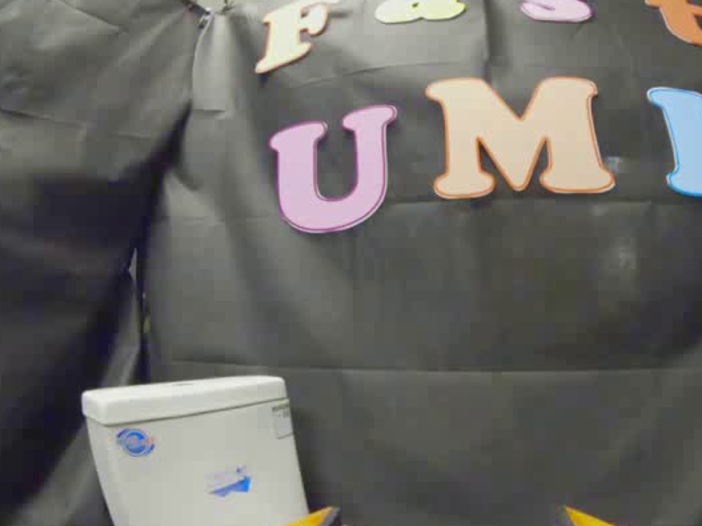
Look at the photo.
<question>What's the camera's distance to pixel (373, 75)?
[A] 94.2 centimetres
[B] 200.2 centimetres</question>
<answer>A</answer>
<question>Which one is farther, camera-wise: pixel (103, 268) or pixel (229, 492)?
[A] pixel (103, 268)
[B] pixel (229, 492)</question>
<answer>A</answer>
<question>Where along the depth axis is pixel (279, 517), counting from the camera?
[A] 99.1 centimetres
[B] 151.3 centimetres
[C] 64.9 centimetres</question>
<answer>C</answer>
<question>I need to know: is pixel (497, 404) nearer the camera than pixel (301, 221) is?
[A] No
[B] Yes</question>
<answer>B</answer>
